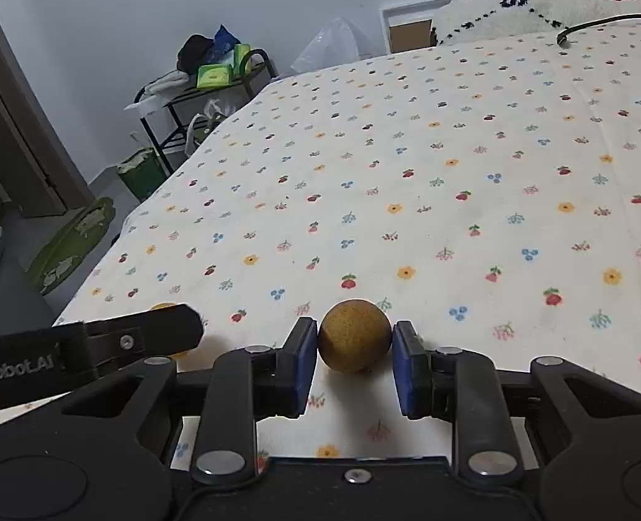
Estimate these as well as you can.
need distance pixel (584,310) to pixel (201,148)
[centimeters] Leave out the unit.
34.9
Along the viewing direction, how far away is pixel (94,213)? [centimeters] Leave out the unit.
236.1
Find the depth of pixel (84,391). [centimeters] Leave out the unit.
8.0
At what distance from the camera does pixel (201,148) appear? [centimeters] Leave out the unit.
40.6
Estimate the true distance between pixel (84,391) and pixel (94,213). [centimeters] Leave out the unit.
259.7
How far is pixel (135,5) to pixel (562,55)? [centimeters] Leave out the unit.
203.4
